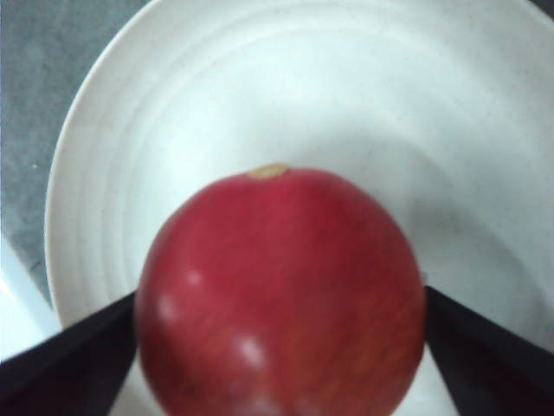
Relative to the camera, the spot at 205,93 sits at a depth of 15.0 centimetres.
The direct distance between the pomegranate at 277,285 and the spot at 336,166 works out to 7.0 centimetres.
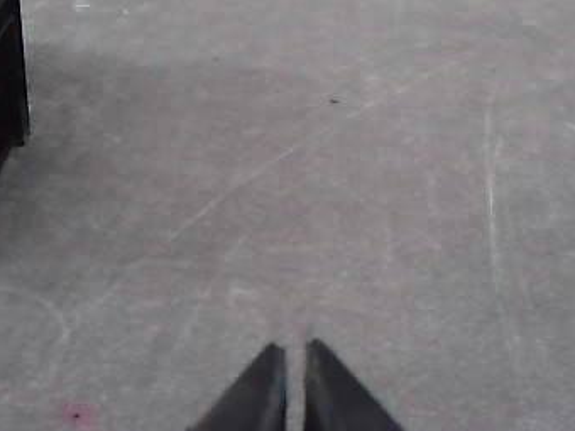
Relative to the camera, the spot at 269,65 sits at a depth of 48.2 centimetres.
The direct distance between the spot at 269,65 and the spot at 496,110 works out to 14.4 centimetres.
